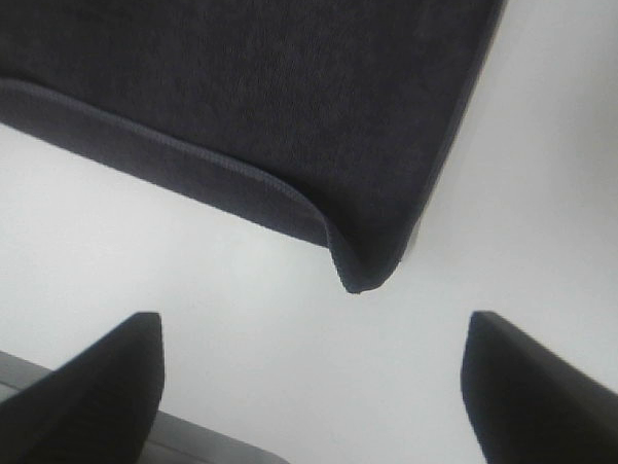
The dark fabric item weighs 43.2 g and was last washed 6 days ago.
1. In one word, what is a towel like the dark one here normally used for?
Drying
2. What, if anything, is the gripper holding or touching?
The gripper isn't holding or touching anything.
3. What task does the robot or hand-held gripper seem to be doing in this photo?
It seems to be handling or folding a dark cloth on a white surface.
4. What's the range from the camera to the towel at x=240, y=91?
It's roughly 320 millimeters from the lens.
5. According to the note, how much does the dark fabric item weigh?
43.2 g
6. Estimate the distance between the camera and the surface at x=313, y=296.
Around 346 millimeters.
